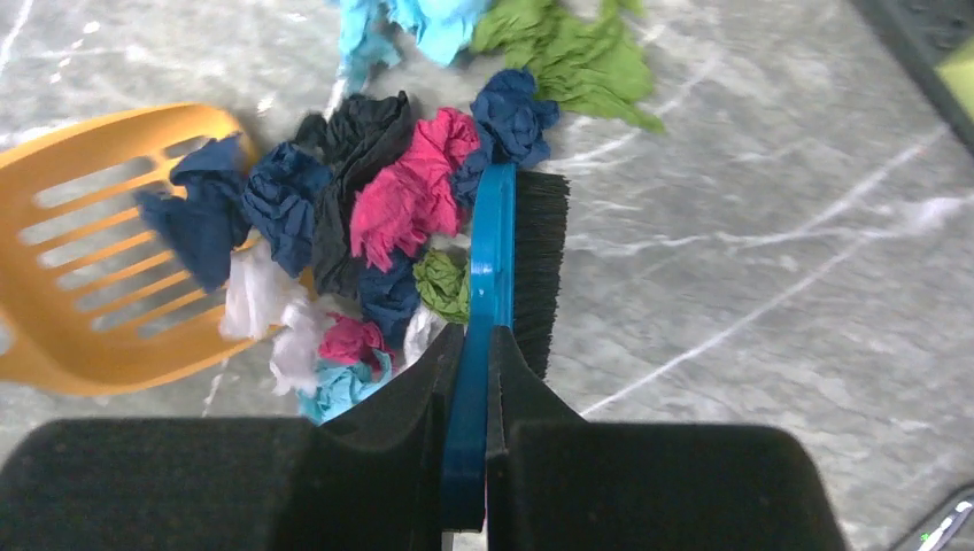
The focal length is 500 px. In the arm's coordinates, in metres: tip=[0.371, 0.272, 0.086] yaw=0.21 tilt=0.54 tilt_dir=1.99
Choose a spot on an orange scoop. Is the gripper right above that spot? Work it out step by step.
Orange scoop: at (92, 299)
Spot straight below the gripper: (505, 257)
Offset right in the image ≈ -0.182 m
Offset up in the image ≈ -0.018 m
Image right, in the arm's axes = (cos(yaw), sin(yaw)) = (cos(0.21), sin(0.21)) = (0.978, 0.208)
Image up, in the arm's axes = (-sin(yaw), cos(yaw)) = (-0.208, 0.978)
Move = offset right * image right + offset up * image up = -0.182 * (0.978, 0.208) + (-0.018) * (-0.208, 0.978) = (-0.174, -0.055) m
Goal = tip + move = (0.371, 0.272) + (-0.174, -0.055) = (0.197, 0.217) m
Length of the move = sqrt((-0.174)^2 + (-0.055)^2) = 0.182 m
Lined up (within 0.02 m)? 0.182 >= 0.02, so no
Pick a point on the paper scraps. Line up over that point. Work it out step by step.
Paper scraps: at (402, 195)
Spot straight below the gripper: (505, 257)
Offset right in the image ≈ -0.036 m
Offset up in the image ≈ 0.031 m
Image right, in the arm's axes = (cos(yaw), sin(yaw)) = (cos(0.21), sin(0.21)) = (0.978, 0.208)
Image up, in the arm's axes = (-sin(yaw), cos(yaw)) = (-0.208, 0.978)
Move = offset right * image right + offset up * image up = -0.036 * (0.978, 0.208) + 0.031 * (-0.208, 0.978) = (-0.042, 0.023) m
Goal = tip + move = (0.371, 0.272) + (-0.042, 0.023) = (0.329, 0.295) m
Length of the move = sqrt((-0.042)^2 + 0.023^2) = 0.048 m
Lined up before the move (within 0.02 m)? 0.048 >= 0.02, so no
